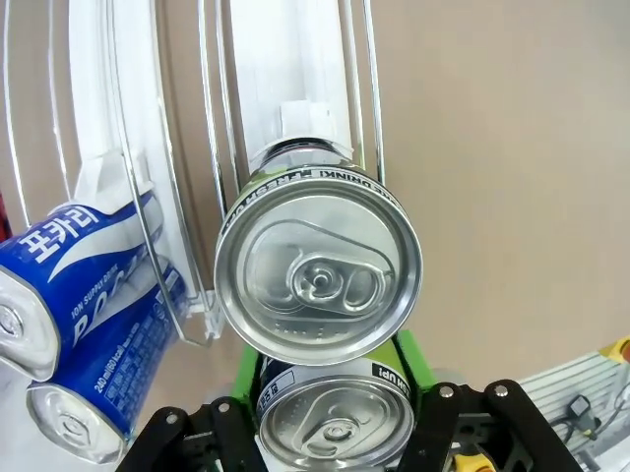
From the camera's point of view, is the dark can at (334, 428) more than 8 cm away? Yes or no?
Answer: yes
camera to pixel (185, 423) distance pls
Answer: 9.4 cm
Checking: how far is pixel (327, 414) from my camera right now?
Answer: 10.5 cm
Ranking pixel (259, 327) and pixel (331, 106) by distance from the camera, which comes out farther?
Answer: pixel (331, 106)
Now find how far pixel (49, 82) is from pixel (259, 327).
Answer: 24.3 cm
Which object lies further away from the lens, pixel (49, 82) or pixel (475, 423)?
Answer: pixel (49, 82)
